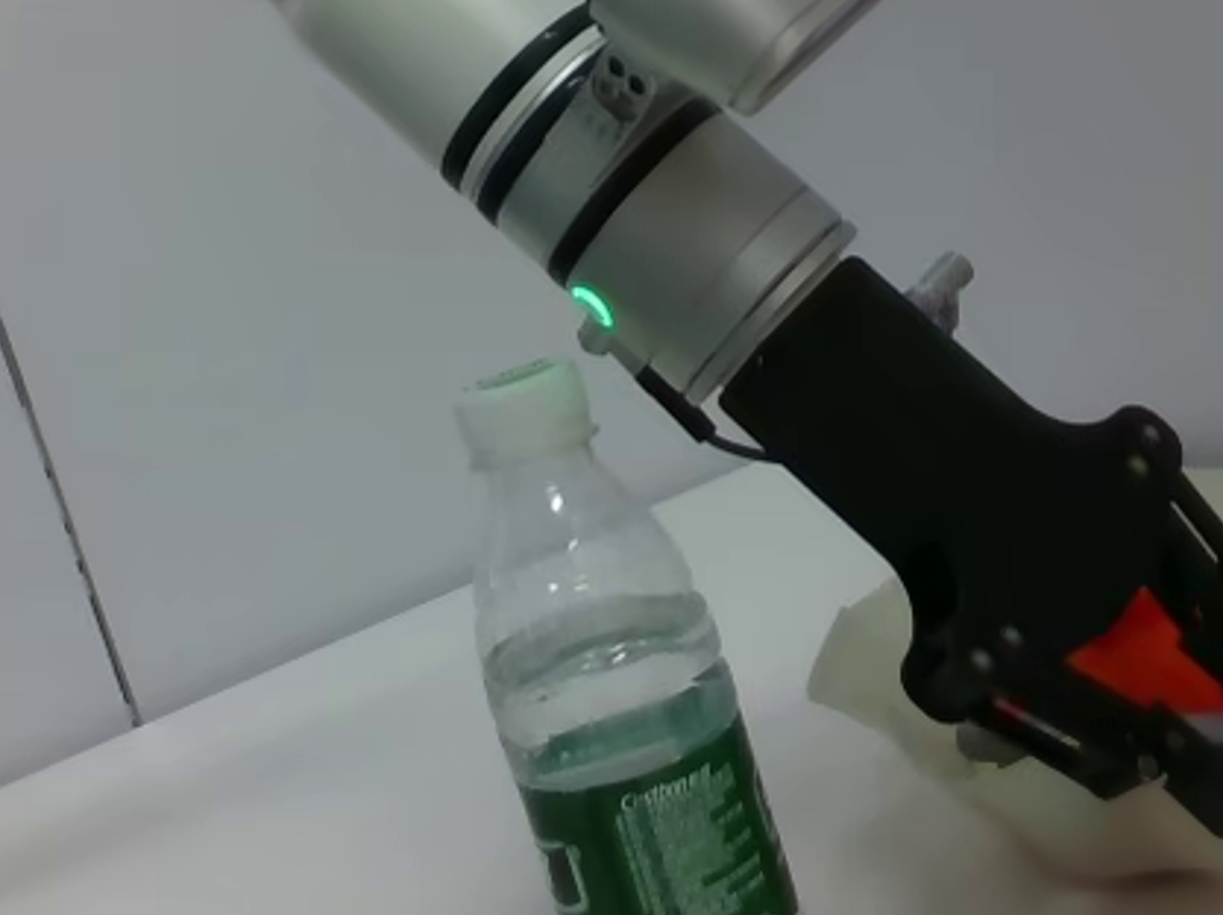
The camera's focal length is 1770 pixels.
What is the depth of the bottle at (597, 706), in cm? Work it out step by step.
Physical size ≈ 5.7 cm
Endpoints: (499, 735), (724, 669)
Apparent size = sqrt((724 - 499)^2 + (735 - 669)^2) = 234 px
Distance = focal length * physical size / apparent size = 1770 * 5.7 / 234 = 43.1 cm
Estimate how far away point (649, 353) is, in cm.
42.7
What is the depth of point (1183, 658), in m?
0.421
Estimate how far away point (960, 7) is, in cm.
80.9
